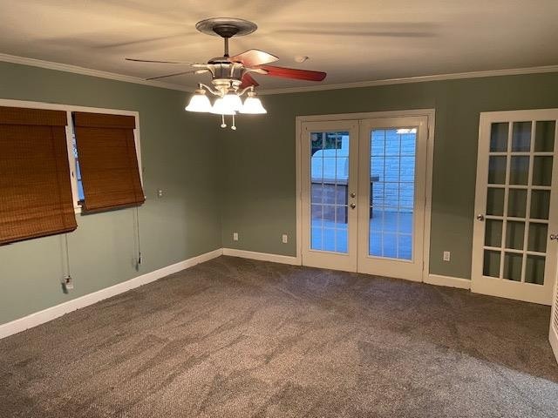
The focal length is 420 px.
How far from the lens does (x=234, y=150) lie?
5742 millimetres

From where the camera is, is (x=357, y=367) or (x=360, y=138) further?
(x=360, y=138)

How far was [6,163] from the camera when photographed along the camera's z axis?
340 cm

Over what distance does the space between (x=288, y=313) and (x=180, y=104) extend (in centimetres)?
285

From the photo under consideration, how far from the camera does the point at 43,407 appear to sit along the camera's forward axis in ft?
8.44

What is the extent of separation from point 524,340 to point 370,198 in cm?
215

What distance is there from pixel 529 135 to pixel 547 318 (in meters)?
1.71

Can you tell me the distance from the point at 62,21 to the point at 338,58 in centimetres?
205

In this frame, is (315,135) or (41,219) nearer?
(41,219)

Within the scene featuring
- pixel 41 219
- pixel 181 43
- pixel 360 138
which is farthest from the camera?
pixel 360 138

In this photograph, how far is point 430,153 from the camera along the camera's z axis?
453 cm

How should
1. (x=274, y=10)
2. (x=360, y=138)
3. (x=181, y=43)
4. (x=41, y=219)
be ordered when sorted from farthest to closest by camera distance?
(x=360, y=138), (x=41, y=219), (x=181, y=43), (x=274, y=10)

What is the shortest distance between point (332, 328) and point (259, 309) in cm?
78

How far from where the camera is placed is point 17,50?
319 centimetres

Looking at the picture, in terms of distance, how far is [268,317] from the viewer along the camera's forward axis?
12.7ft

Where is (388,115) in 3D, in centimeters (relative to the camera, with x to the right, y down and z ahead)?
(122, -105, 469)

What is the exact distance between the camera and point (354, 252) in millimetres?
5141

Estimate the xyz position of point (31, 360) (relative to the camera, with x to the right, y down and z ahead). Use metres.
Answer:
(-1.84, 1.12, 3.11)

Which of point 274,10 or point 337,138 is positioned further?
point 337,138

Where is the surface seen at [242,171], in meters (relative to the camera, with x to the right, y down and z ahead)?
(-0.49, -0.52, 5.72)

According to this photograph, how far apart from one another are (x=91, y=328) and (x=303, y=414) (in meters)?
2.12

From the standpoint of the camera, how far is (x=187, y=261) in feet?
17.7

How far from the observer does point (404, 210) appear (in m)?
4.78
